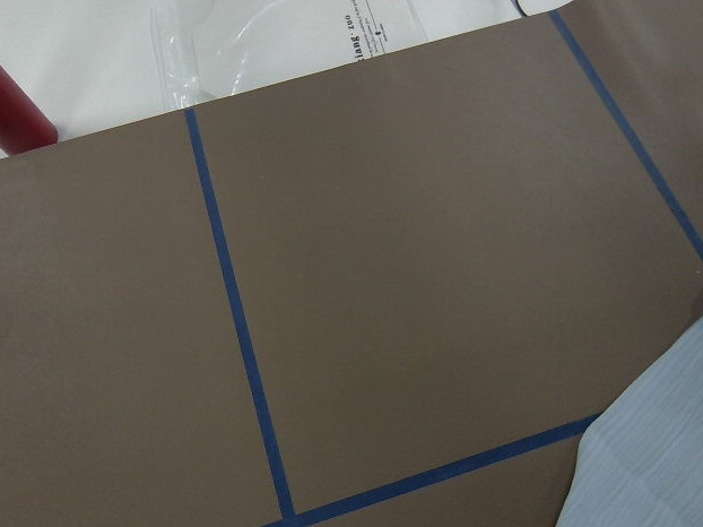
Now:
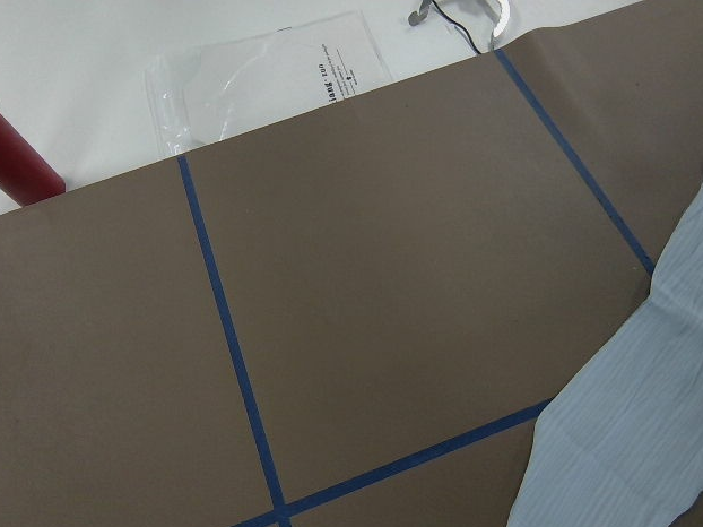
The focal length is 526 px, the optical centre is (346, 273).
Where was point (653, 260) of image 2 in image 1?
out of view
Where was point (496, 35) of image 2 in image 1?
out of view
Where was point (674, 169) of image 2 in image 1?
out of view
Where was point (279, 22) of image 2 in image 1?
out of view
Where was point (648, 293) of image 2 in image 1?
out of view
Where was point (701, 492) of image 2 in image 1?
out of view
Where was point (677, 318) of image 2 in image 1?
out of view
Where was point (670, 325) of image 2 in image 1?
out of view
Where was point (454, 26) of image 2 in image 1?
out of view
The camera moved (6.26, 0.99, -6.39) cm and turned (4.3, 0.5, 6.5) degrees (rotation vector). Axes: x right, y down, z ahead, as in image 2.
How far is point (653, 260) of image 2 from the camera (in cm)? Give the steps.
In image 1: out of view, so can't triangulate
Depth by eye ~ 50.9 cm
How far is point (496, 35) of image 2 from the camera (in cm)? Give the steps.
In image 1: out of view, so can't triangulate
Depth by eye ~ 78.1 cm
